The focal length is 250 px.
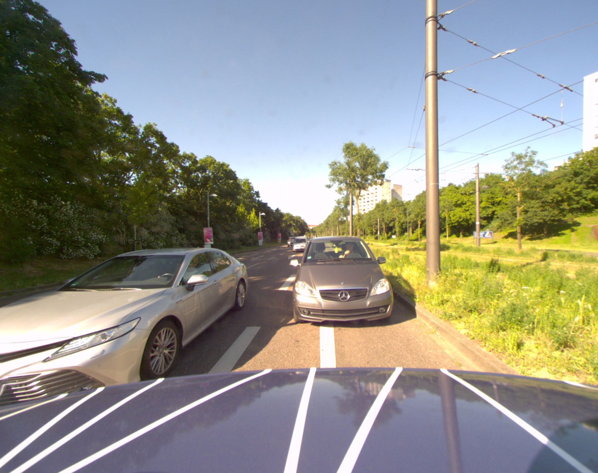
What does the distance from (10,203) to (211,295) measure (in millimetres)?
16092

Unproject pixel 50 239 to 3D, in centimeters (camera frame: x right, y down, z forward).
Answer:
(-1338, 15, 1459)

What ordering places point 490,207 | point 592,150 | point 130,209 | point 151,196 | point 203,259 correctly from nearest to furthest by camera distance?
1. point 203,259
2. point 151,196
3. point 130,209
4. point 592,150
5. point 490,207

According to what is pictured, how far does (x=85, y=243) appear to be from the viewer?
15.9 m

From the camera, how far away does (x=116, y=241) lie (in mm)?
18073

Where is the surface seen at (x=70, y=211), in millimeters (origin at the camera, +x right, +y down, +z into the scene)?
(-13809, -1501, 16313)

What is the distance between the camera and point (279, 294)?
777cm

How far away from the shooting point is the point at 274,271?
43.5 feet

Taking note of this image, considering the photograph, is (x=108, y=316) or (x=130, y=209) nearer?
(x=108, y=316)

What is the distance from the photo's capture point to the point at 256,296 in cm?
771

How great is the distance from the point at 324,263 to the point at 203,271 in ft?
9.22

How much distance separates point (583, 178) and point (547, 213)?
9.94m

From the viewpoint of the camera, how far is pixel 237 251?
33.1 meters

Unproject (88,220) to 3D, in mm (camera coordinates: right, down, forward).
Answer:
(-13208, -988, 16858)

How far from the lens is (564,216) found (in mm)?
32013

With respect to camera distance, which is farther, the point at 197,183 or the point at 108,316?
the point at 197,183

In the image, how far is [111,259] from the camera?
17.4 meters

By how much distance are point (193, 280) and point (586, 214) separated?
52473 millimetres

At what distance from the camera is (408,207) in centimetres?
3918

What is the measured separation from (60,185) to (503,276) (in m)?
21.0

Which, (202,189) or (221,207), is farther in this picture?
(221,207)

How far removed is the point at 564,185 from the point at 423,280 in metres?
36.8

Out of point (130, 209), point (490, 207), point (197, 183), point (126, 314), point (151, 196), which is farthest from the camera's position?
point (490, 207)
